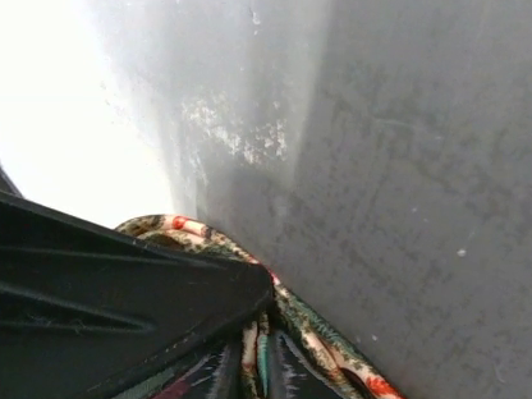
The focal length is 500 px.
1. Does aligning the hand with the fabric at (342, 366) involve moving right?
Yes
